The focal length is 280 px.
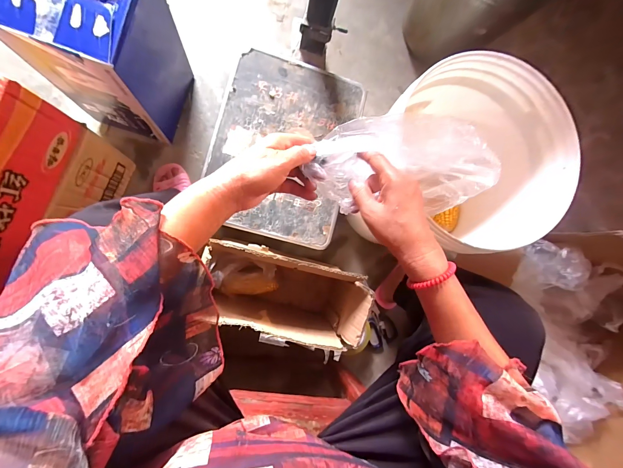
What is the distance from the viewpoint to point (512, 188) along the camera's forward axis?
21.57 inches

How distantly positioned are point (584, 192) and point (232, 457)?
1166 millimetres

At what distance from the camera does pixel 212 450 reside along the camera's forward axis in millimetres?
238

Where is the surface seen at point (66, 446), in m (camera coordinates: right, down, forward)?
(-0.145, 0.126, 0.169)

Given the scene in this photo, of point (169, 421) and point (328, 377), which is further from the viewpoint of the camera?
point (328, 377)

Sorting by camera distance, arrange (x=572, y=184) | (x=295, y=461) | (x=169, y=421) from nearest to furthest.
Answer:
(x=295, y=461), (x=169, y=421), (x=572, y=184)

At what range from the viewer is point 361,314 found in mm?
540

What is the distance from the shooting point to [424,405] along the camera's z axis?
11.32 inches

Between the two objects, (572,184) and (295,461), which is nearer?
(295,461)

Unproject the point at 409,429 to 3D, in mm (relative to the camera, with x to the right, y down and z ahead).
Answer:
(113, 225, 328)

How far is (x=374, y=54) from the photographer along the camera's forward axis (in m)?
0.795

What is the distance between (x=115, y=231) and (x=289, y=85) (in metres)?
0.556

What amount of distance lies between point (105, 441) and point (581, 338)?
0.892m

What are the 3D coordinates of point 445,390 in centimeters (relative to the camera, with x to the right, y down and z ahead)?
(12.7, 14.8, 27.0)

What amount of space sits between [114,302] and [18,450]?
9.0cm

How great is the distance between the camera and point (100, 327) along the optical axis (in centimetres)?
20.5

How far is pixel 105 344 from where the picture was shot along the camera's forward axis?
0.675 feet

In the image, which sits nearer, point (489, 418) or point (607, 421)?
point (489, 418)

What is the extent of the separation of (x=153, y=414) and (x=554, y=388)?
82.0 cm

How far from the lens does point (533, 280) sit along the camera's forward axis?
1.895 feet

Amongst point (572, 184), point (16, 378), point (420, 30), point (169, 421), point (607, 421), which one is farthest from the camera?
point (420, 30)

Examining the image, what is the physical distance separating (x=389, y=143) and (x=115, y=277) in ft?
1.021

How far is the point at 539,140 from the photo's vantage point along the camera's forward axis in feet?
1.590
